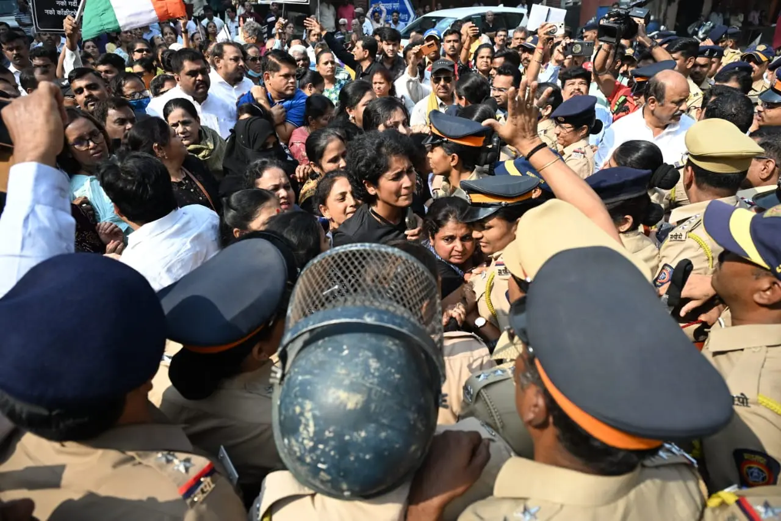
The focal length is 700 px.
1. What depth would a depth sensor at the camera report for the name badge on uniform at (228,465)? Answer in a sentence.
It's 45.5 inches away.
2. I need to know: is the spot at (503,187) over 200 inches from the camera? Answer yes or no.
no
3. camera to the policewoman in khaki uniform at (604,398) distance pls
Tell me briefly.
Depth: 33.7 inches.
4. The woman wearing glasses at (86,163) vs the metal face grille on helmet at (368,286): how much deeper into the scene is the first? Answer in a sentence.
The woman wearing glasses at (86,163) sits 54.1 inches further back.
